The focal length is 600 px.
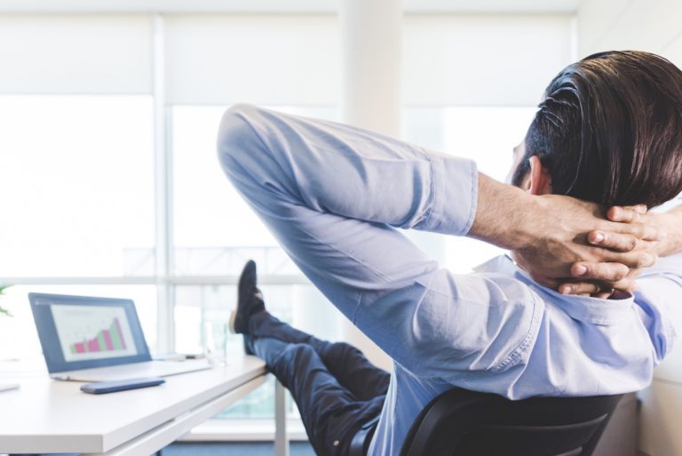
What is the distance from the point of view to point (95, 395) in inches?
43.7

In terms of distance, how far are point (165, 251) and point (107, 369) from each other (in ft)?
7.98

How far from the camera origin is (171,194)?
399 centimetres

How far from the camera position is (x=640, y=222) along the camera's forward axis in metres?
0.80

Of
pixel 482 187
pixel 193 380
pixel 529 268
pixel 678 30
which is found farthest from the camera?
pixel 678 30

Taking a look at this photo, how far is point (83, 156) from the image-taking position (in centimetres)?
393

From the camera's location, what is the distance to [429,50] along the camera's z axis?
3957 mm

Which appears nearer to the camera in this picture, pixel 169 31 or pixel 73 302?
pixel 73 302

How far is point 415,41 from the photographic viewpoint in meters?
3.96

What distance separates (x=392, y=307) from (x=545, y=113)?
0.40m

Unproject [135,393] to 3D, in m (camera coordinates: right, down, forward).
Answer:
(-0.39, 0.31, 1.14)

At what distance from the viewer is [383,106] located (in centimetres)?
334

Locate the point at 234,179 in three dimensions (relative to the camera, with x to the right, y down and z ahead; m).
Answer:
(-0.11, -0.05, 0.61)

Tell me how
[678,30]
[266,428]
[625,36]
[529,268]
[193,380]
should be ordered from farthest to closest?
[266,428]
[625,36]
[678,30]
[193,380]
[529,268]

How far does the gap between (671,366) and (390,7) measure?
7.51 feet

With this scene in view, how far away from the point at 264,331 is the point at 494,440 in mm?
1541

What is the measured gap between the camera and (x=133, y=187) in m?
3.91

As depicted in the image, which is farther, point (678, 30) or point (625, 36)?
point (625, 36)

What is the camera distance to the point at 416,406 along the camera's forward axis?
904 millimetres

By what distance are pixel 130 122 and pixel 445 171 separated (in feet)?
12.1

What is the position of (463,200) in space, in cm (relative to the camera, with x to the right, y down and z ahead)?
(13, -3, 65)

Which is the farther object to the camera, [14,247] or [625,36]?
[14,247]

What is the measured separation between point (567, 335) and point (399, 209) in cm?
33
